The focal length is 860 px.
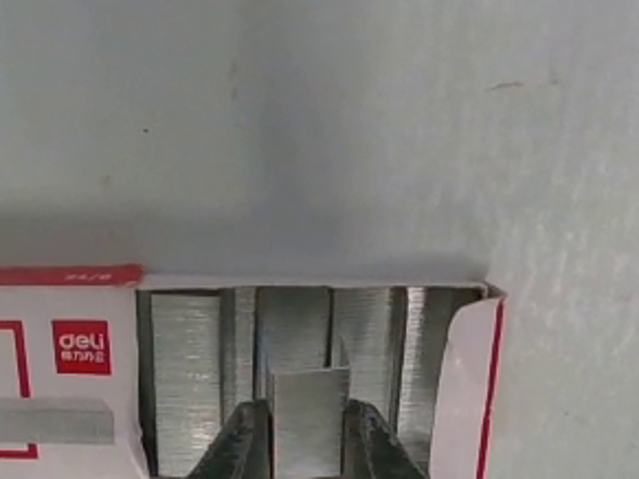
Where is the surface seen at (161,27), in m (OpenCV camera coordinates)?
(-0.026, -0.034, 0.144)

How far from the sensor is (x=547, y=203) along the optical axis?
14.8 cm

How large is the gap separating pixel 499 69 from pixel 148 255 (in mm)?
68

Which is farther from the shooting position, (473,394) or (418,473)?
(473,394)

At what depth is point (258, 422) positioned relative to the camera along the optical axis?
0.131 meters

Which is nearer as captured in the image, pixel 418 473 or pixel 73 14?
pixel 418 473

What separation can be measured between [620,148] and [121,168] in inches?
3.32

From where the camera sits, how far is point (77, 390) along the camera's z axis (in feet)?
0.482

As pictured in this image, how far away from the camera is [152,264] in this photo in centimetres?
15.3

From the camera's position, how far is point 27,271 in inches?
5.91

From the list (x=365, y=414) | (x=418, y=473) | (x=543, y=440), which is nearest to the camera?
(x=418, y=473)

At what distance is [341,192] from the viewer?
14.9 cm

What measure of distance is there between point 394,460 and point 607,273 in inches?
2.42

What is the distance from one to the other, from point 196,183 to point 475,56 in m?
0.051

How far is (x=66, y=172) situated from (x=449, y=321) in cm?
7.1

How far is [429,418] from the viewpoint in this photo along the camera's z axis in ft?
0.493

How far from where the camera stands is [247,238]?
0.497ft

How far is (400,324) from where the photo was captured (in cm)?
14.8

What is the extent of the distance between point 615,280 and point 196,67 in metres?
0.081

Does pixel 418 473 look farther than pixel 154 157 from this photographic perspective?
No

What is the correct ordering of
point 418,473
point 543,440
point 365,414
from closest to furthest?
point 418,473, point 365,414, point 543,440

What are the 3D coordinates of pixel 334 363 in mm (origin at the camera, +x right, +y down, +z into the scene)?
(3, 22, 149)

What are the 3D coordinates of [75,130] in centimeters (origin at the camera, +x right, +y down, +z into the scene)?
(-4.1, -1.8, 14.8)
